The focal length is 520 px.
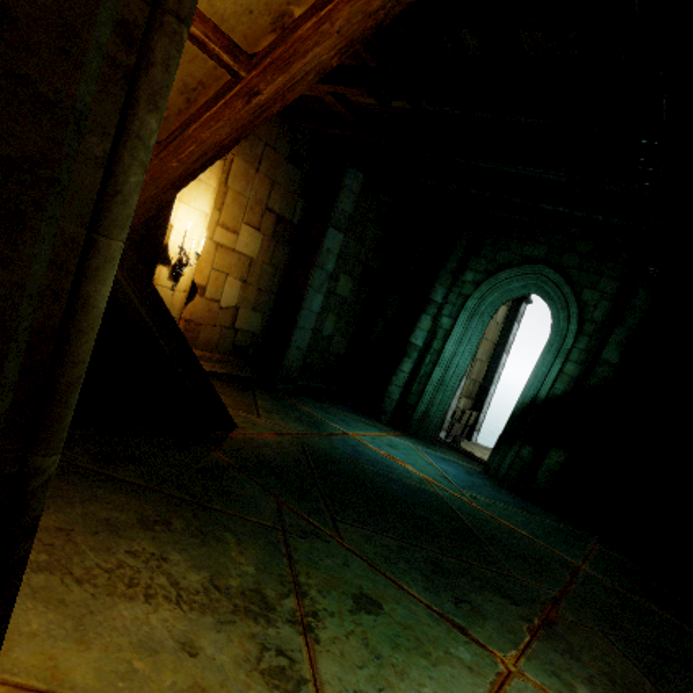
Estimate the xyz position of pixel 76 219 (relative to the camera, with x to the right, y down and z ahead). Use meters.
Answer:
(-0.53, -0.24, 1.01)

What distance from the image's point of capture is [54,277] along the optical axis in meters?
1.01

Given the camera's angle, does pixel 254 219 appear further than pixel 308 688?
Yes

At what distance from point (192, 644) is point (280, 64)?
3.60 metres

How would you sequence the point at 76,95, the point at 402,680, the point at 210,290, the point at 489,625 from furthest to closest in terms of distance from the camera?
the point at 210,290 → the point at 489,625 → the point at 402,680 → the point at 76,95

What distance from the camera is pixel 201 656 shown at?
9.12 ft

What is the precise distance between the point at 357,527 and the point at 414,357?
7003mm

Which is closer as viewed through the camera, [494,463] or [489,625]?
[489,625]

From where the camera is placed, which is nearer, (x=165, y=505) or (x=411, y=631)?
(x=411, y=631)

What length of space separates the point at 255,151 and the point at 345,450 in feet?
17.7

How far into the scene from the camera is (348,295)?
520 inches

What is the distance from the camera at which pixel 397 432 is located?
12.0 m

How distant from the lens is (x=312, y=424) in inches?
371

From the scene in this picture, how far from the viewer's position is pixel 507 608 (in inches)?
204

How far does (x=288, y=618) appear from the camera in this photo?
3488 mm

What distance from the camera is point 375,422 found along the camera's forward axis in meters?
12.0

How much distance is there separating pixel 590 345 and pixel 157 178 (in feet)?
29.9

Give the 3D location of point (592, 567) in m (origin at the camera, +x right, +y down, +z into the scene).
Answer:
(3.59, 3.31, 7.83)

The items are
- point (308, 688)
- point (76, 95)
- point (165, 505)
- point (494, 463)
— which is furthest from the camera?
point (494, 463)

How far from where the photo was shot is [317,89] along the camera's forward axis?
25.6ft

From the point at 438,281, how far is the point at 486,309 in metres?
1.20

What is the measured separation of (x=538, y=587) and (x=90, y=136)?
666cm

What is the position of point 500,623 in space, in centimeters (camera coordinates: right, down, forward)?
(144, 262, 482)
